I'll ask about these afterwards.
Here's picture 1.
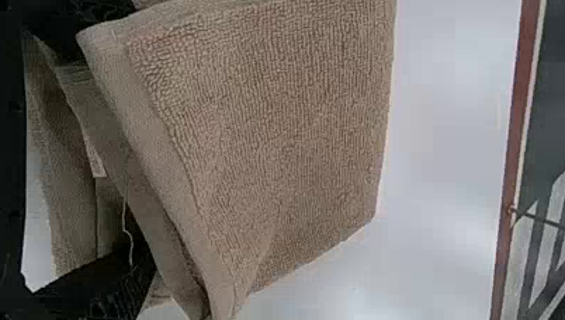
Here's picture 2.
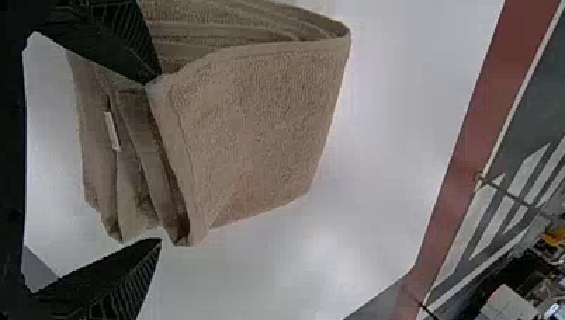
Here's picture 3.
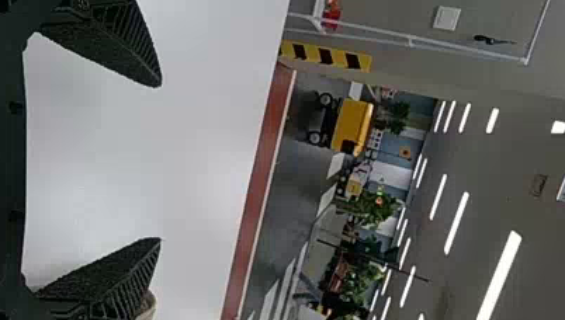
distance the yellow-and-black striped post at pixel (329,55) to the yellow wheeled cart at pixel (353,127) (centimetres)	207.3
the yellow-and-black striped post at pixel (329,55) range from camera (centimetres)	207.0
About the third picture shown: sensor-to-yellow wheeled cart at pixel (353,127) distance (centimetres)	403.0
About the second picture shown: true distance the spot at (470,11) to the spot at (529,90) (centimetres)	300.6
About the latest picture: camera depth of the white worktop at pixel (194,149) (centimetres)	42.1
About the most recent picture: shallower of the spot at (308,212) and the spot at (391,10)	spot at (391,10)
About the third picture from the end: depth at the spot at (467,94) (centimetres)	35.0
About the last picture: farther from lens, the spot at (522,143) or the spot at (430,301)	spot at (430,301)
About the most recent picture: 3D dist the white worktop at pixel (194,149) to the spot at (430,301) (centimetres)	699.8
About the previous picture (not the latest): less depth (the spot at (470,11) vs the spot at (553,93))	spot at (470,11)
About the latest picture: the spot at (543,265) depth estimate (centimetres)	290.6
